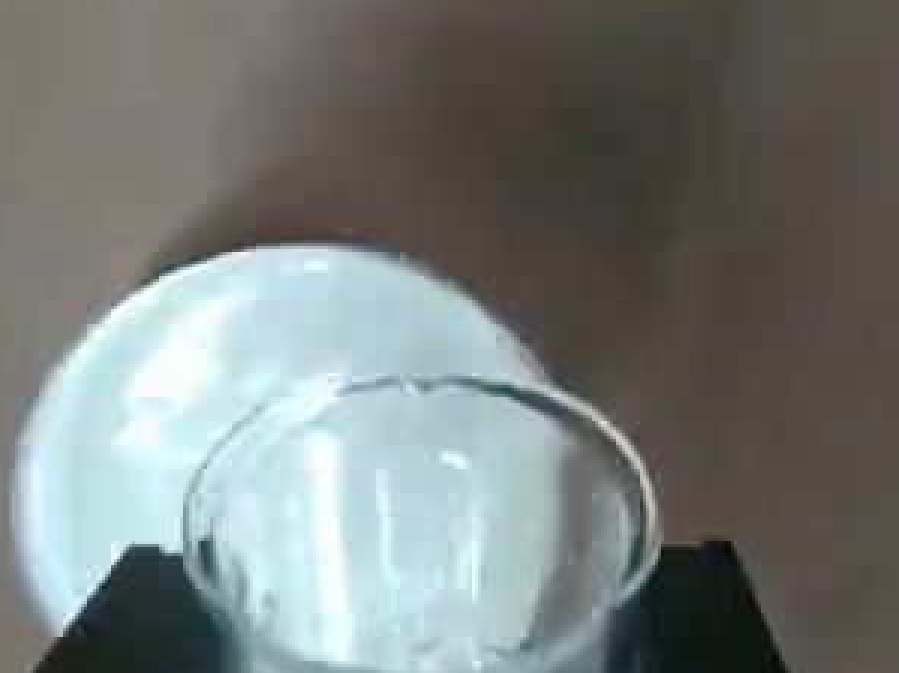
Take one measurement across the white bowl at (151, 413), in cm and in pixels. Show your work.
True size ≈ 10.4 cm
Edge pixels: (13, 504), (443, 282)
Size in the image = √((443 − 13)² + (504 − 282)²) = 484 px
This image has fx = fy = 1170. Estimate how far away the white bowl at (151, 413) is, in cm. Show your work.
Depth = focal length × true size ÷ size in the image = 1170 × 10.4 ÷ 484 = 25.1 cm
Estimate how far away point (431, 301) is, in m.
0.245
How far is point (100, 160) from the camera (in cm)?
27.6
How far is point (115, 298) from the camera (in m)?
0.283
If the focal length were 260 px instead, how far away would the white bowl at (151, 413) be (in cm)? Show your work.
Depth = focal length × true size ÷ size in the image = 260 × 10.4 ÷ 484 = 5.6 cm
